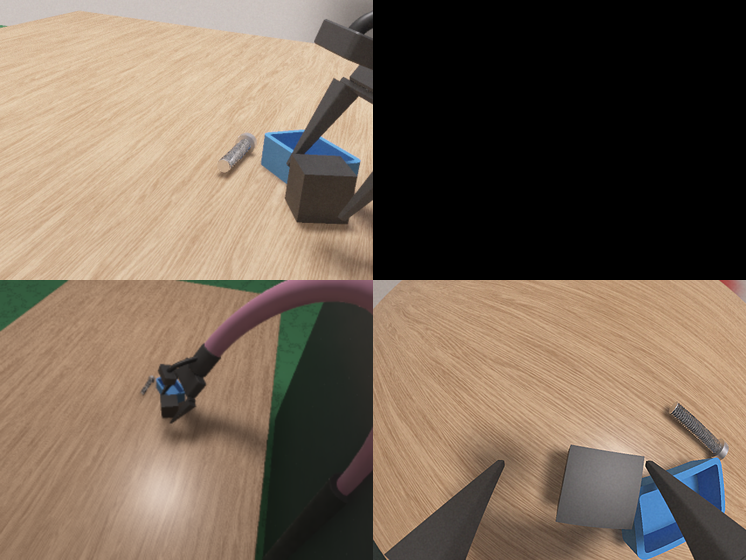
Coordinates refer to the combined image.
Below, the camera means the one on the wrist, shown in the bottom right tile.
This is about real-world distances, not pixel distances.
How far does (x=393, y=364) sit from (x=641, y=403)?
14.91 inches

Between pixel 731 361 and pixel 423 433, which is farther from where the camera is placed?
pixel 731 361

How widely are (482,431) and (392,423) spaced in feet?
0.517

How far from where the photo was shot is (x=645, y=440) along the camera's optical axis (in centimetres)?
15.8

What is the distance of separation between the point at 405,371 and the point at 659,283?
481mm

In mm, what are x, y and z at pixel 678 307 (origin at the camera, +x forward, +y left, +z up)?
(216, -212, 200)

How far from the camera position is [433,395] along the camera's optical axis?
175 millimetres

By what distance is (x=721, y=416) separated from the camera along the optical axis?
0.162 m

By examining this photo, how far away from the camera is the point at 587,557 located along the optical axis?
130 millimetres

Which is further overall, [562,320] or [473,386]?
[562,320]

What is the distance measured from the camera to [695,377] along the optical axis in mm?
177

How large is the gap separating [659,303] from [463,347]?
0.312 meters

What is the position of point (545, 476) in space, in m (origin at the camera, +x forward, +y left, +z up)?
(0.152, 0.012, -0.050)

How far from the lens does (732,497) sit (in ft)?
0.438

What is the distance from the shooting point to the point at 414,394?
17.6 centimetres

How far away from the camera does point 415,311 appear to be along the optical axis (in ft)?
0.751
